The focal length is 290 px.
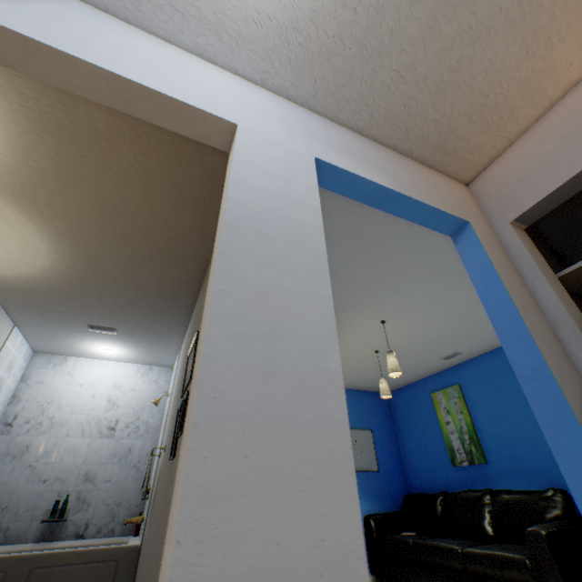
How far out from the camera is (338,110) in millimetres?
1416

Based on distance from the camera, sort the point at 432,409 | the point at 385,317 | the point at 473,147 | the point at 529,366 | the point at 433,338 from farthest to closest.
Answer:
the point at 432,409 > the point at 433,338 > the point at 385,317 > the point at 473,147 > the point at 529,366

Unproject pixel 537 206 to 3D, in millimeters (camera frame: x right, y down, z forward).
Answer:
(1210, -412, 1426)

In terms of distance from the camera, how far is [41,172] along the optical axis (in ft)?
5.38

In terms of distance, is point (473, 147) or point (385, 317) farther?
point (385, 317)

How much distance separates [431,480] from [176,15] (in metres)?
5.66

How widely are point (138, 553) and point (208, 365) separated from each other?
3.13m

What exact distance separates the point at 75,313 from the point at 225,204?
2.86 metres

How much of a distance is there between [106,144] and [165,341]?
2.44 m

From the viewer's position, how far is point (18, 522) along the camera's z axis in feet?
9.32

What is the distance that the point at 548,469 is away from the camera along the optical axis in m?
3.13

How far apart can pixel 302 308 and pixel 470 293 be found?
2.66 m

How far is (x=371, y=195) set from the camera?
1.35 metres

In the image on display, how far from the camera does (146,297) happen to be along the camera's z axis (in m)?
2.70

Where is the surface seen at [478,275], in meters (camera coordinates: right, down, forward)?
(0.89, -0.07, 1.39)

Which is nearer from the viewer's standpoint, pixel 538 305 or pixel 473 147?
pixel 538 305

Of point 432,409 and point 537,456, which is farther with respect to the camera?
point 432,409

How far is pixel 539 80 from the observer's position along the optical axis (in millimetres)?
1334

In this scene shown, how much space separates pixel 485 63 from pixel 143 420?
4.51 metres

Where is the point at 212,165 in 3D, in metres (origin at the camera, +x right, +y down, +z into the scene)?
(-0.44, -0.71, 1.63)

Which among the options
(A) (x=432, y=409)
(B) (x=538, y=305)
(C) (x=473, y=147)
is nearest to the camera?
(B) (x=538, y=305)

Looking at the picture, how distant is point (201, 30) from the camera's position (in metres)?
1.16

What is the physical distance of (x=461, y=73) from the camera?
51.3 inches
